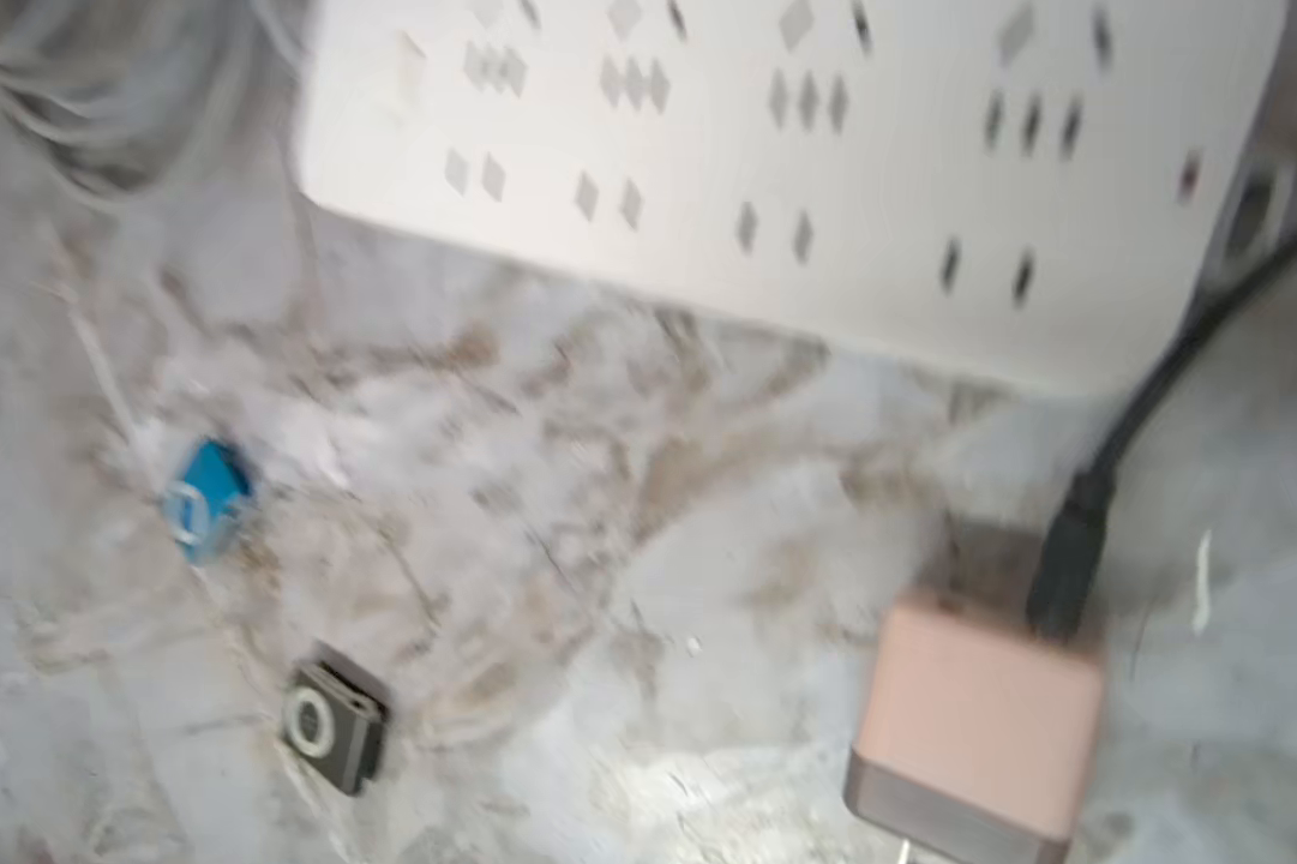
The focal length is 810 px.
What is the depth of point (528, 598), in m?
0.25
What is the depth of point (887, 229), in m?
0.16
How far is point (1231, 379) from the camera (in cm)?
15.7
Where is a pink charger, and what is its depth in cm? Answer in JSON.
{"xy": [976, 743], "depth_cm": 15.5}
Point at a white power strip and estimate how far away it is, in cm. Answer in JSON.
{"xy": [895, 138], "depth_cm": 16.2}
